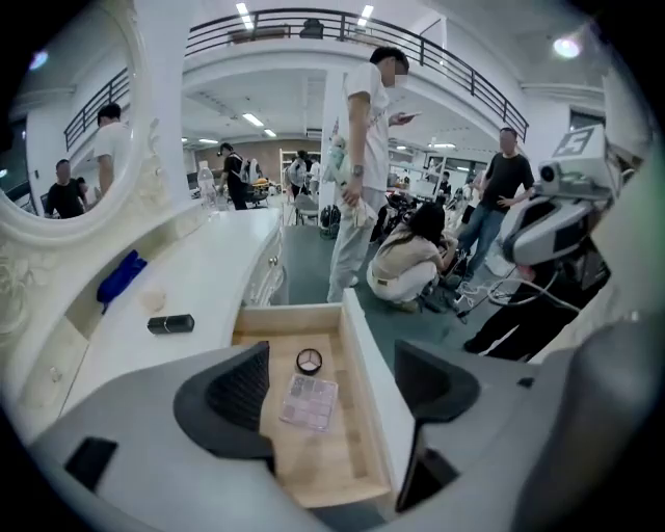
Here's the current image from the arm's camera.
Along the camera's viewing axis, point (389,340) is 1031 millimetres out.
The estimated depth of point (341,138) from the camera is 617 millimetres.
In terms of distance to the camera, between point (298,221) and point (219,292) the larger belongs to point (298,221).
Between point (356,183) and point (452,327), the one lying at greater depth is point (452,327).
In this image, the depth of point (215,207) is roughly 542 millimetres.
